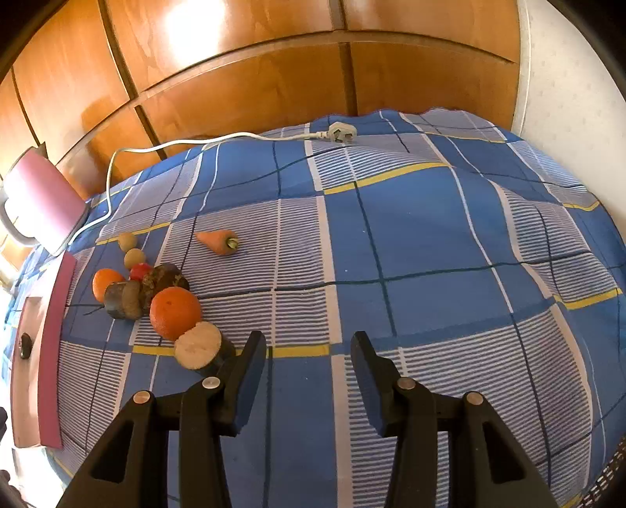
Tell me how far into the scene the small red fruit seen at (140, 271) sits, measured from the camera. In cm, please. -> It's 18.1 centimetres away.
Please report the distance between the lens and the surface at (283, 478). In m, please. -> It's 0.092 metres away.
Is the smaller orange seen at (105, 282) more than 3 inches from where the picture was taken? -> yes
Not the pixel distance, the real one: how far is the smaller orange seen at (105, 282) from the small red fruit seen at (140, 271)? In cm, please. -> Looks like 4.1 centimetres.
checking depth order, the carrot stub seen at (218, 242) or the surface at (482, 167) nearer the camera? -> the carrot stub seen at (218, 242)
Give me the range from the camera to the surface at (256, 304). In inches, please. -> 6.4 inches or so.
